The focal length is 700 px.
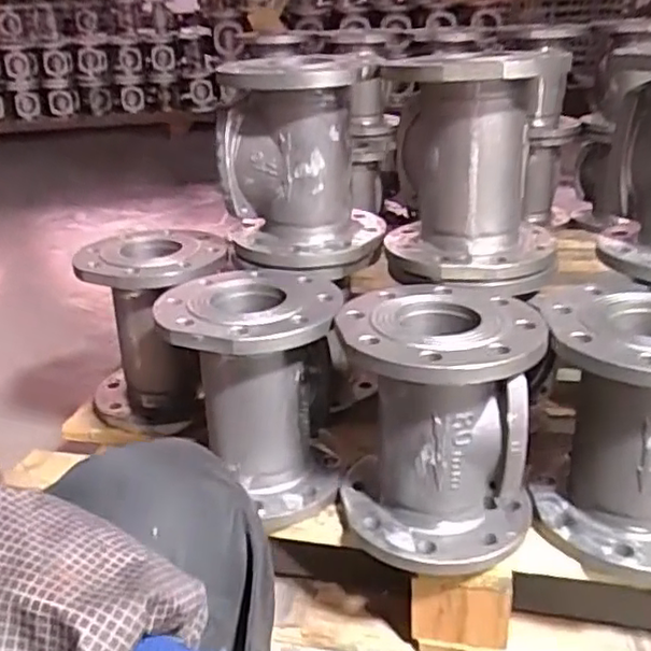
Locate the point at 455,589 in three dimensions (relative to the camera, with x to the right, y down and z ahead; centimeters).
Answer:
(13.1, 26.6, 71.9)

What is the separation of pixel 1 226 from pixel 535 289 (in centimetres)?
217.5

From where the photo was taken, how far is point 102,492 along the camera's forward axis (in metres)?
0.331

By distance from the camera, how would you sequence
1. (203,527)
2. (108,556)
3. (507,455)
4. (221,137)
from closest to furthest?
(108,556) → (203,527) → (507,455) → (221,137)

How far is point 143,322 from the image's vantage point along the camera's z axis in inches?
35.34

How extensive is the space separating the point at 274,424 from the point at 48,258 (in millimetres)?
1635

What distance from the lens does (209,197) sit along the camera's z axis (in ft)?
7.960

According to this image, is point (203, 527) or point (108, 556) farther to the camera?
point (203, 527)

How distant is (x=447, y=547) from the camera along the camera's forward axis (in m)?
0.685

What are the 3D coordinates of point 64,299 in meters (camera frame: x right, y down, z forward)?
(-0.637, -0.063, 1.689)

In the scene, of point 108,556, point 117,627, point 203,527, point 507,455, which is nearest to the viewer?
point 117,627

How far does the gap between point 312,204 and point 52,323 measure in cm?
106.7

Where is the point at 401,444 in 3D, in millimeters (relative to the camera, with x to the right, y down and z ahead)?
(73, 114, 675)

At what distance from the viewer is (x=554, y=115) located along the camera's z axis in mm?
1433

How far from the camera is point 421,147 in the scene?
0.831m

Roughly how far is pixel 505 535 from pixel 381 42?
1072 millimetres

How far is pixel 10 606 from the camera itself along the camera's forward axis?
0.225 metres

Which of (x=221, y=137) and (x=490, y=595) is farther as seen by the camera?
(x=221, y=137)

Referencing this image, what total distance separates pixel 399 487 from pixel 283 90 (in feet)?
1.398

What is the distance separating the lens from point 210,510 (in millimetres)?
342

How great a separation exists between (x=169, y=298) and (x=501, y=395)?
1.161 ft

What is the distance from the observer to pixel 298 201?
2.707ft

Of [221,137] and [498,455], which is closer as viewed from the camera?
[498,455]
